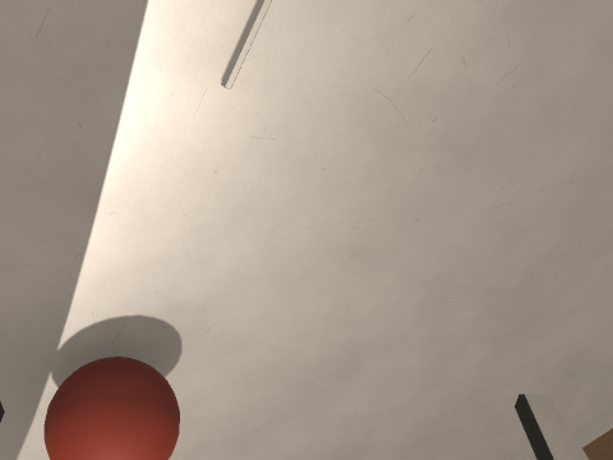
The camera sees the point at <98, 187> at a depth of 20.4 centimetres.
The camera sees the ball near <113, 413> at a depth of 22.4 centimetres.
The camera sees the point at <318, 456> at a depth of 39.6 centimetres.
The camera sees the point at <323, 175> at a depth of 24.0 centimetres.
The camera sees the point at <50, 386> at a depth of 26.0 centimetres.
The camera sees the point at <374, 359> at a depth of 34.3 centimetres.
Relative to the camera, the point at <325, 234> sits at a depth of 26.2 centimetres.
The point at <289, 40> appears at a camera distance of 19.6 centimetres.
